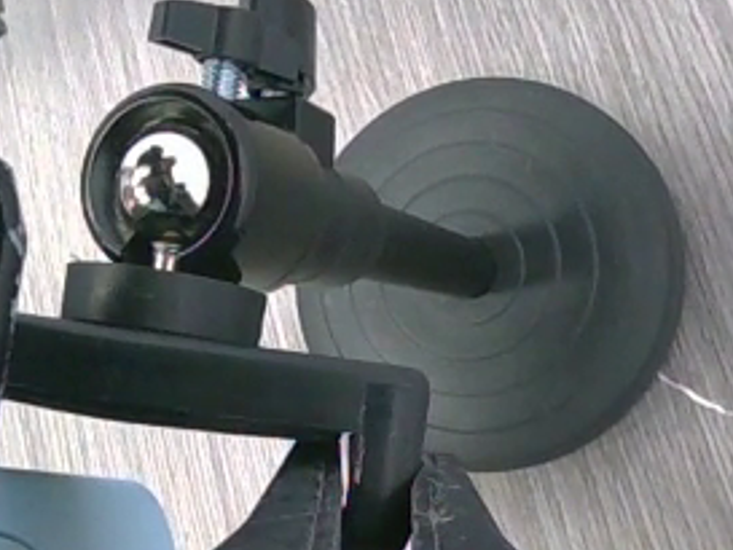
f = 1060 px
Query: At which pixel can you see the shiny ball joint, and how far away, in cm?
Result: x=159, y=183, 14.2 centimetres
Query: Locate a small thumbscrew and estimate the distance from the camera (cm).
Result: x=229, y=33, 15.9 centimetres
